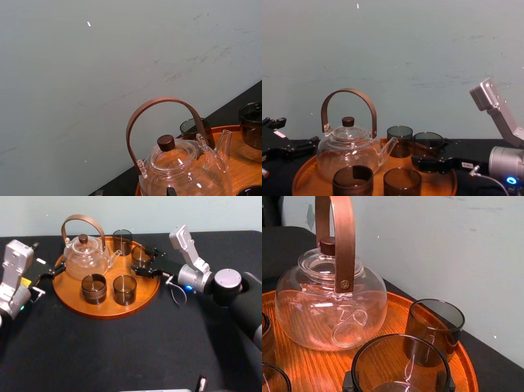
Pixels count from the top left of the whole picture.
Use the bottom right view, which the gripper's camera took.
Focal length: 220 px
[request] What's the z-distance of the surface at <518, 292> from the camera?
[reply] Close to 28.3 centimetres.
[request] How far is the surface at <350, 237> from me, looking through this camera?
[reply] The camera is 20.6 centimetres from the surface at <350, 237>.
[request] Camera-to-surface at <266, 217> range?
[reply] I'd say 83.7 centimetres.
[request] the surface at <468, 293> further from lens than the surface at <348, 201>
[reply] Yes
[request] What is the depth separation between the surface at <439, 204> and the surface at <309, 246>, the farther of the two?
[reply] Approximately 25.6 centimetres.
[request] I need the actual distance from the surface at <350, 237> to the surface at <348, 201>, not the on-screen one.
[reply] Somewhere around 3.2 centimetres.
